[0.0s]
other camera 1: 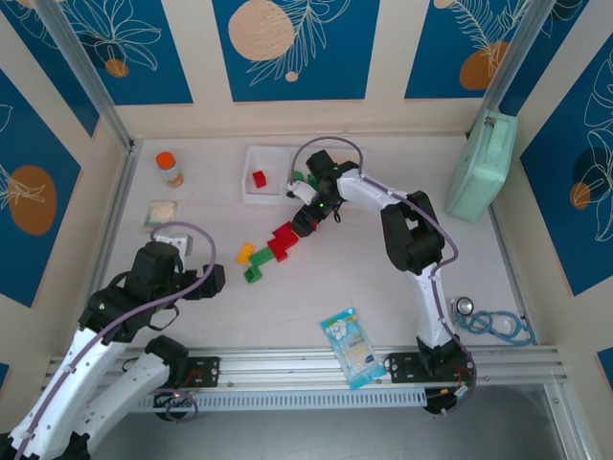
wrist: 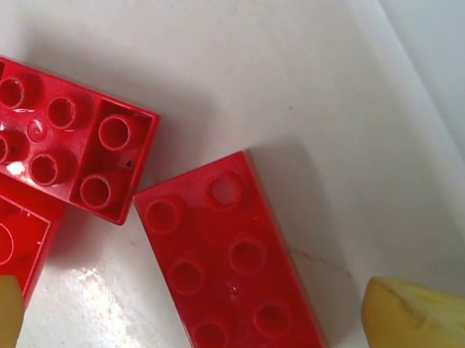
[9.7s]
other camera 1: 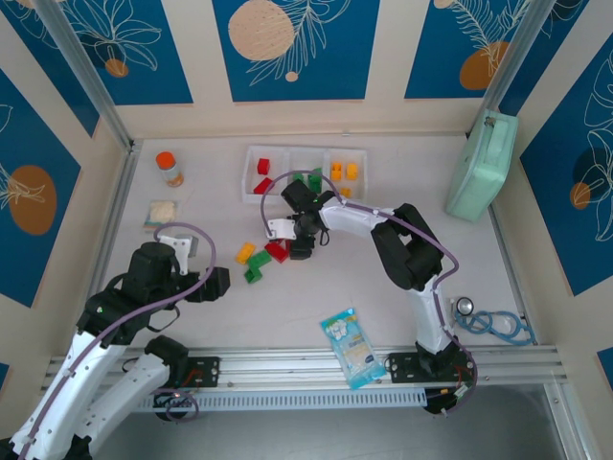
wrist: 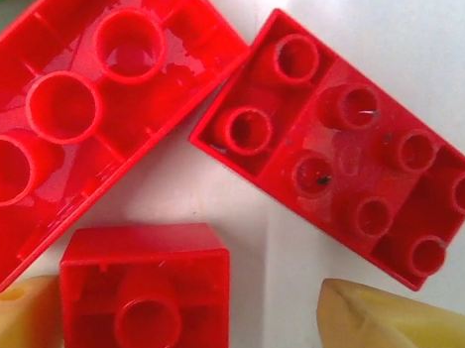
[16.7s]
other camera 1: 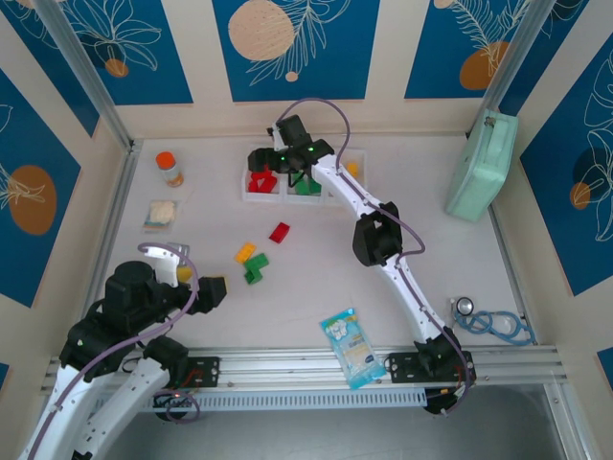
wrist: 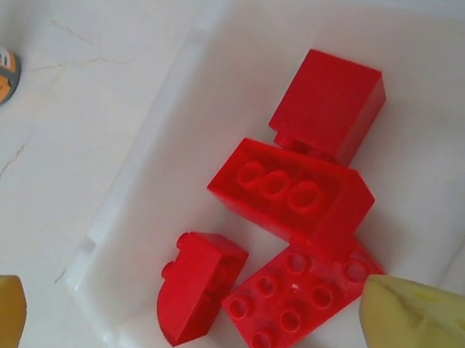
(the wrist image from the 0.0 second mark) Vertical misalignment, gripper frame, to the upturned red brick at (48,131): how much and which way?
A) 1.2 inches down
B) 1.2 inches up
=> B
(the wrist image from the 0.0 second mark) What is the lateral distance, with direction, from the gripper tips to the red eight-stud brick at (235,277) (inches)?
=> 0.4 inches to the right
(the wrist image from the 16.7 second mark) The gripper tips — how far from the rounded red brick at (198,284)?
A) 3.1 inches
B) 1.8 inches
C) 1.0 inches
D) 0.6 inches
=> A
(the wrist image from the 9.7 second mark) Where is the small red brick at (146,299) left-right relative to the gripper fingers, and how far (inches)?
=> 0.3 inches to the left
